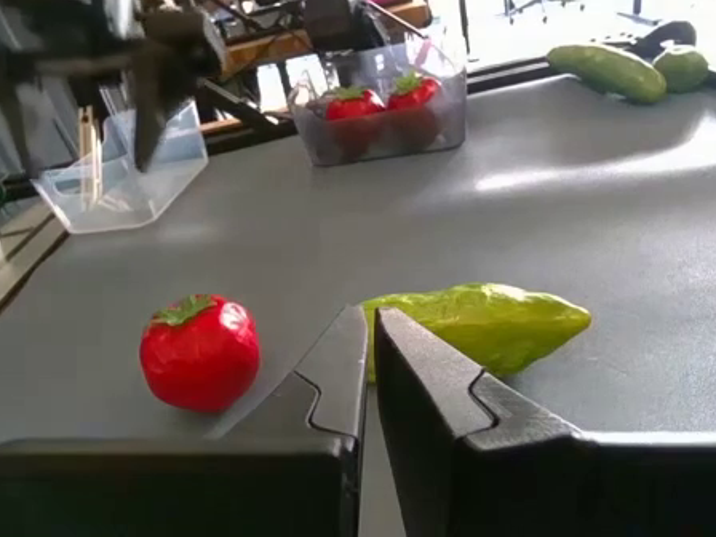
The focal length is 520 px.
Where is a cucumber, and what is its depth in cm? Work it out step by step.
Location: (614, 72)
Edge pixels: (601, 90), (615, 48)
Apparent size = √((615 - 601)² + (90 - 48)²) = 44 px
True size ≈ 4.8 cm
Distance from the camera = focal length × true size / apparent size = 520 × 4.8 / 44 = 56.7 cm
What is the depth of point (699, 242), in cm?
32.4
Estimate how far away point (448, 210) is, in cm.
44.4
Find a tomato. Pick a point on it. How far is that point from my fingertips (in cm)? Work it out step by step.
Where the fingertips would meet: pixel (383, 338), depth ≈ 10.9 cm
Tomato: pixel (198, 339), depth ≈ 28.3 cm
Forward = object depth - fingertip depth = 28.3 - 10.9 = 17.4 cm
Right of the fingertips ≈ -8.4 cm
Down from the fingertips ≈ 3.0 cm
Straight-line distance = √(forward² + right² + down²) = √(17.4² + (-8.4)² + 3.0²) = 19.6 cm
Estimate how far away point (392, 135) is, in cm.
58.4
